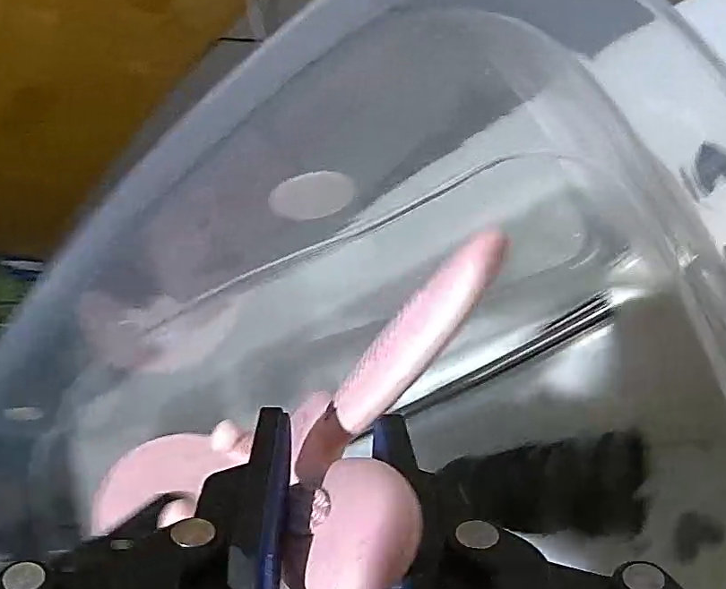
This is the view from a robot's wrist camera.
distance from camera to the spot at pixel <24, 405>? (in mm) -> 241 mm.
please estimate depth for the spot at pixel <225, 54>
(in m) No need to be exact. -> 0.81 m.
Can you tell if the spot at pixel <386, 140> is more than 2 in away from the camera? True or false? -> True.
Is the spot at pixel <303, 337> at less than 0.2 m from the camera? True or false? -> False.
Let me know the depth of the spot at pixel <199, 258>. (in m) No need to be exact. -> 0.15 m.
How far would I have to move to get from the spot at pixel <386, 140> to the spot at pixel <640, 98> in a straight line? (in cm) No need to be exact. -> 20 cm.
